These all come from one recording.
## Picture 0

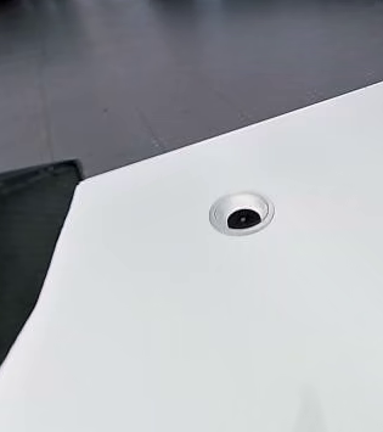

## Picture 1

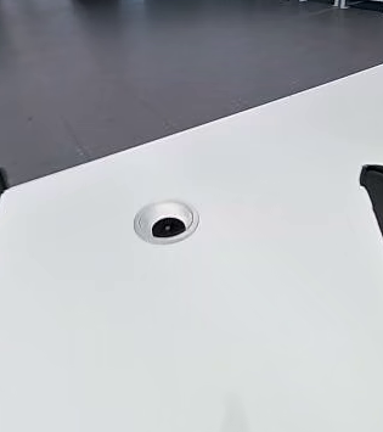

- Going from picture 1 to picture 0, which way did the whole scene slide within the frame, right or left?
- Right
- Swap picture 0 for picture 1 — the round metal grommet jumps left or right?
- Left
